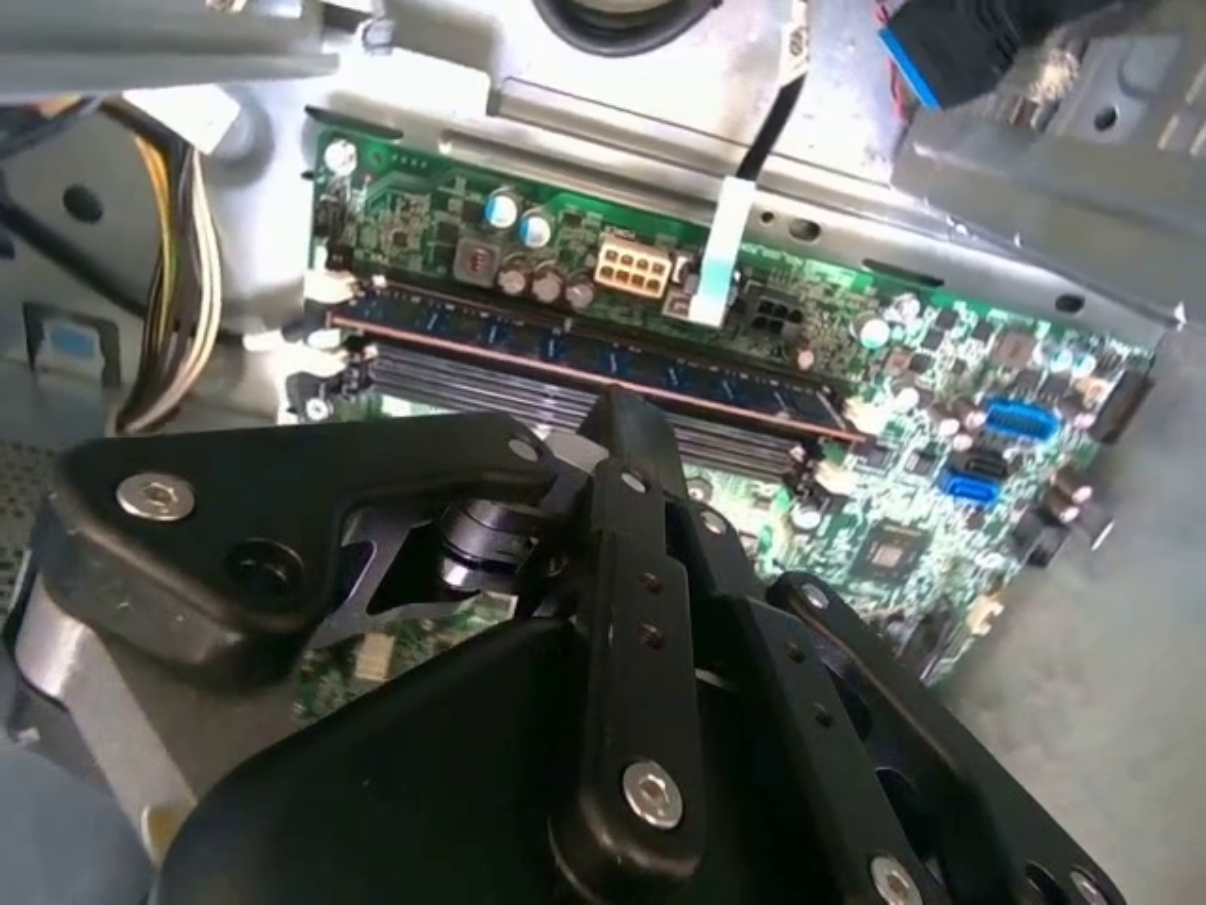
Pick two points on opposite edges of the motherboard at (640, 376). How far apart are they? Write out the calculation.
Real size: about 24.8 cm
Endpoints: (313, 263), (1103, 537)
Size in the image = sqrt((1103 - 313)^2 + (537 - 263)^2) = 836 px
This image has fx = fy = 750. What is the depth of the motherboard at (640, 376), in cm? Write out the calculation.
Distance from the camera = focal length * real size / size in the image = 750 * 24.8 / 836 = 22.2 cm
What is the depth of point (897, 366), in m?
0.22
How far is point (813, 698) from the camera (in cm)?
8.3
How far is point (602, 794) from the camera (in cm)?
6.0
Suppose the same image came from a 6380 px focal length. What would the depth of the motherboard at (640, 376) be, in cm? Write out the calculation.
Distance from the camera = focal length * real size / size in the image = 6380 * 24.8 / 836 = 189.3 cm
